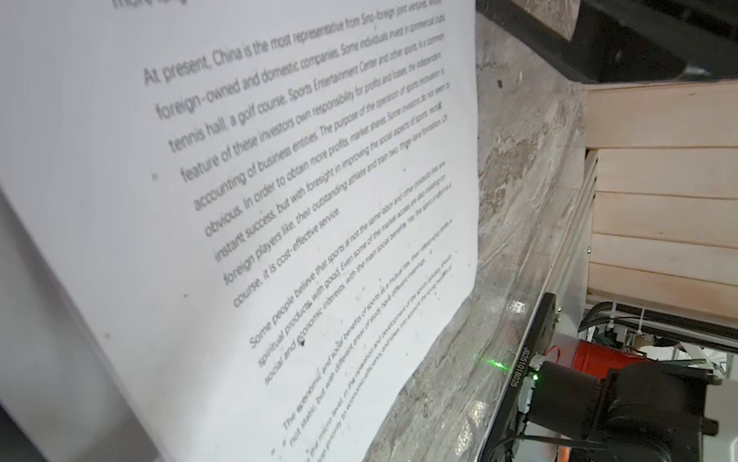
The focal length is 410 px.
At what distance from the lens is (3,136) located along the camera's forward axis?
66 mm

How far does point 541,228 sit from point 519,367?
0.433 ft

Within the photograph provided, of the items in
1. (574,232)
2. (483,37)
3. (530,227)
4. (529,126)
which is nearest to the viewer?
(483,37)

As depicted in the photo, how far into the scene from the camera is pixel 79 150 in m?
0.076

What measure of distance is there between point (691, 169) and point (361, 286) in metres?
0.566

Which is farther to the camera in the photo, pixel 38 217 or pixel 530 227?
pixel 530 227

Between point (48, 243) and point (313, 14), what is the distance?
90 mm

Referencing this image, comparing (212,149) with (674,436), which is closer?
(212,149)

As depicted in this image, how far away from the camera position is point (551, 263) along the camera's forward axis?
47.0 centimetres

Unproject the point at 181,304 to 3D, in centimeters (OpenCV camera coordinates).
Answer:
(-4.7, 1.7, 9.7)

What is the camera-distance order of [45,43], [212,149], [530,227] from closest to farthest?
[45,43] < [212,149] < [530,227]

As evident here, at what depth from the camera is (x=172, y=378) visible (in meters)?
0.098

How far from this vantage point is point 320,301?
0.143 meters

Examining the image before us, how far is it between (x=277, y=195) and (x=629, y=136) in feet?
1.889

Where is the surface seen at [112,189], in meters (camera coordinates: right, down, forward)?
(-0.053, -0.008, 0.081)

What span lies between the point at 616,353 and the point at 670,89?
16.55 inches

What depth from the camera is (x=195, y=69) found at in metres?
0.094

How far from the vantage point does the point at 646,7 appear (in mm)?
152

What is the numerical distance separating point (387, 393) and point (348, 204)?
0.097 m

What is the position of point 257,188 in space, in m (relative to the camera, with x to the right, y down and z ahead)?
(-0.032, -0.011, 0.113)

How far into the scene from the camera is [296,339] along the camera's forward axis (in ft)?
0.441

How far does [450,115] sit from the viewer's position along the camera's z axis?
20.7 centimetres

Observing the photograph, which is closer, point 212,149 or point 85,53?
point 85,53
